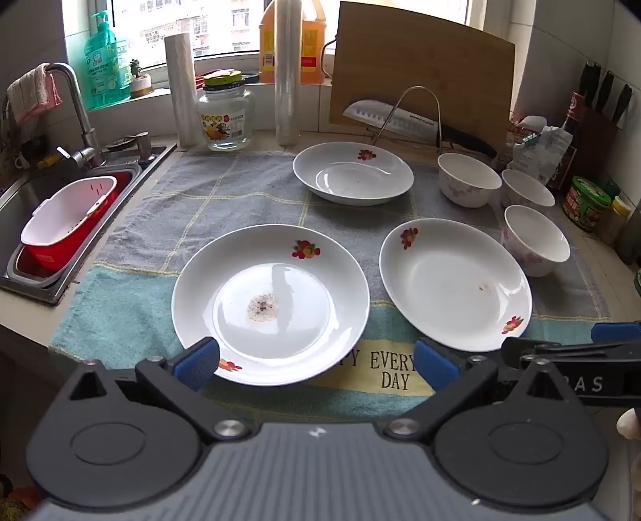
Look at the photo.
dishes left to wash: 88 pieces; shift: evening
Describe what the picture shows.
A gripper reaches over a kitchen counter where white dishes with floral decorations sit on a grey and teal cloth, with a sink to the left and a window behind.
Checking: how far is the spot at pixel 337,262 from the cutting board @ 420,68, in inches? No need to be exact.
16 inches
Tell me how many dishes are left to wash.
There are 88 pieces left to wash.
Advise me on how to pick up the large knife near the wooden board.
Grasp it by its black handle and keep clear of the blade.
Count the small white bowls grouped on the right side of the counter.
There are three small white bowls.
